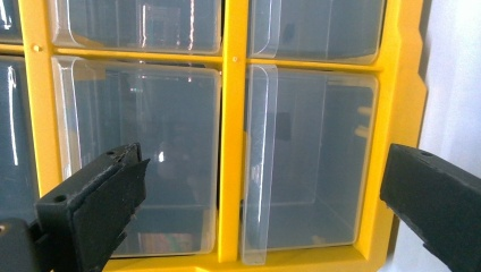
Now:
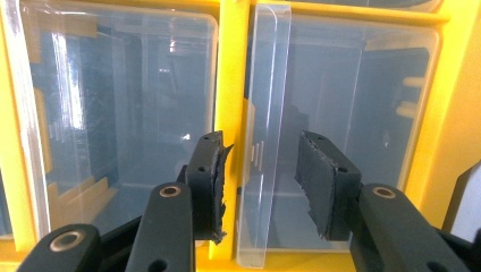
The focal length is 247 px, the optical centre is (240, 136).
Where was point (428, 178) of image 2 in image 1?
[380, 181]
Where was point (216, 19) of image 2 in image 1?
[219, 72]
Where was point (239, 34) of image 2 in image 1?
[239, 84]
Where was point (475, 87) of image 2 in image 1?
[403, 116]
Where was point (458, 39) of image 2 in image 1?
[389, 83]
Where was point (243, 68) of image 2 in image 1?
[242, 109]
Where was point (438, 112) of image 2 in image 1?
[382, 134]
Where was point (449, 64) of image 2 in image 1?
[386, 100]
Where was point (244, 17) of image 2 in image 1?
[242, 72]
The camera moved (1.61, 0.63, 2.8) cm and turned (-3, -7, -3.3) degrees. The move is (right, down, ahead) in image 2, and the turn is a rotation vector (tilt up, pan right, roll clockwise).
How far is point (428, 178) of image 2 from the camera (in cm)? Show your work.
In image 1: (380, 181)
Lens distortion: small
Without the rotation = (380, 181) rotated by (3, 7, 3.3) degrees = (419, 180)
Parallax in x = 419 - 428 = -9 px, too small to triangulate
Depth: about 11.1 cm
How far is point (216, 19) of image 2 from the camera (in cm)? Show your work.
In image 1: (219, 72)
Lens distortion: small
Without the rotation = (219, 72) rotated by (3, 7, 3.3) degrees = (253, 58)
Parallax in y = 58 - 19 = 39 px
Pixels from centre = 58 - 136 = -78 px
Depth = (focal length * move down - pixels from centre * move ahead) / parallax = (247 * 0.63 - (-78) * 2.8) / 39 = (155.61 - (-218.4)) / 39 = 374.01 / 39 = 9.6 cm
